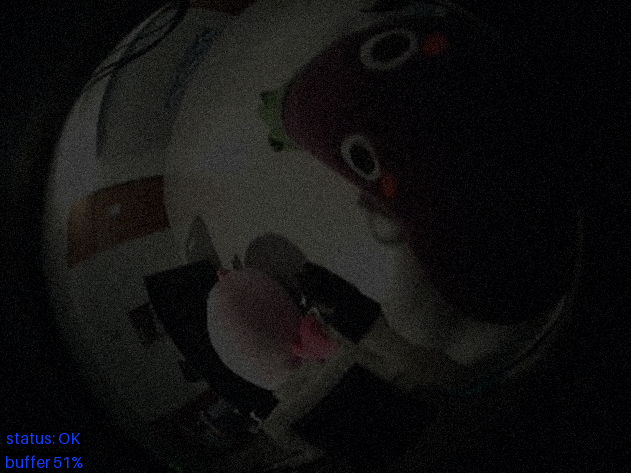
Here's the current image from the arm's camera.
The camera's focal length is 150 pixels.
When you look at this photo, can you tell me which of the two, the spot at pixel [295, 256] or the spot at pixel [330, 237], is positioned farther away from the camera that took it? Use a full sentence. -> Measured from the camera, the farther of the spot at pixel [295, 256] and the spot at pixel [330, 237] is the spot at pixel [295, 256].
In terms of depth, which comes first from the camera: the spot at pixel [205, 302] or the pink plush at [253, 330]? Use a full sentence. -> When the spot at pixel [205, 302] and the pink plush at [253, 330] are compared by distance to the camera, the closer is the pink plush at [253, 330].
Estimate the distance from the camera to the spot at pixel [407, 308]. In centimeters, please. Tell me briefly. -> The depth of the spot at pixel [407, 308] is 9.4 cm.
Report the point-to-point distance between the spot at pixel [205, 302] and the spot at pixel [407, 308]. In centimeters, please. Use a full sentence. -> A string stretched from the spot at pixel [205, 302] to the spot at pixel [407, 308] would measure 30.1 cm.
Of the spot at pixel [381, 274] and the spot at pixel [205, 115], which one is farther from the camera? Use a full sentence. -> Of the spot at pixel [205, 115] and the spot at pixel [381, 274], the more distant from the viewpoint is the spot at pixel [205, 115].
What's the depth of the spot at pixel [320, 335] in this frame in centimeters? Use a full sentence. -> Along the camera's viewing axis, the spot at pixel [320, 335] is 8.8 cm out.
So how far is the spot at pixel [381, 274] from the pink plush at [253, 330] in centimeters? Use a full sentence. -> The real-world distance between the spot at pixel [381, 274] and the pink plush at [253, 330] is approximately 10.0 cm.
